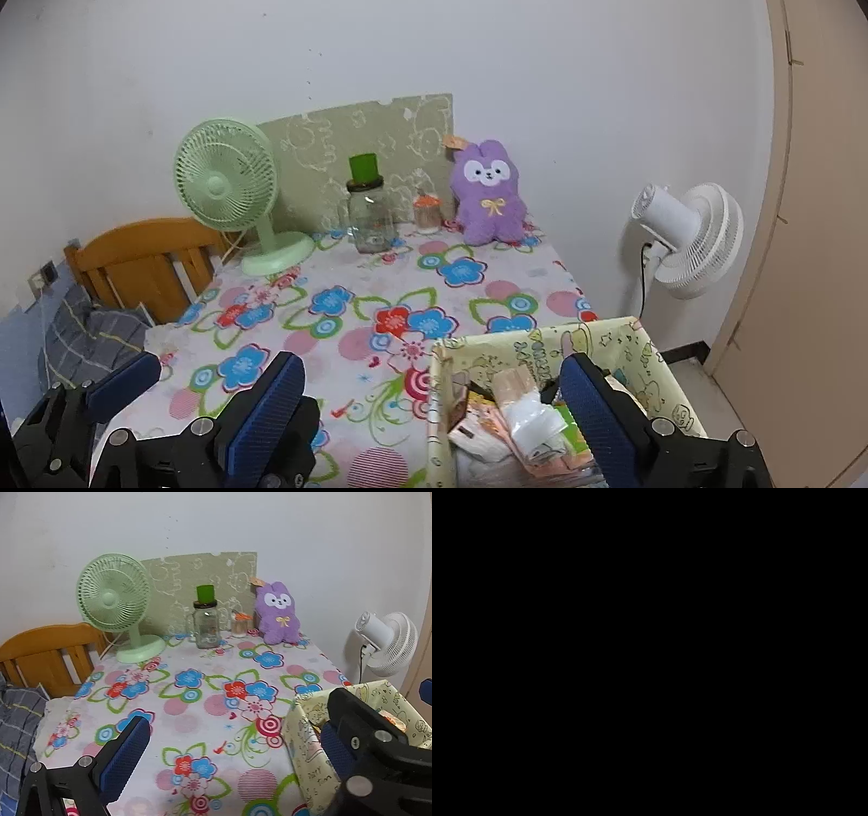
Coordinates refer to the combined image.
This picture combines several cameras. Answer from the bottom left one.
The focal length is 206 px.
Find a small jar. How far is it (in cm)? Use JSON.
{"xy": [241, 626], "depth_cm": 67.3}
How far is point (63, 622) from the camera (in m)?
0.621
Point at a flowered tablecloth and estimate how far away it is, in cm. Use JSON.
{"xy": [199, 693], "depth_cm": 44.3}
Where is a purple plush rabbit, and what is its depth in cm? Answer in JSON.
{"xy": [277, 612], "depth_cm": 62.3}
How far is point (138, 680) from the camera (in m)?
0.486
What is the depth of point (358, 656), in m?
0.911
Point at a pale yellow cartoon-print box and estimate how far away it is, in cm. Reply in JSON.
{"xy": [309, 759], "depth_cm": 21.2}
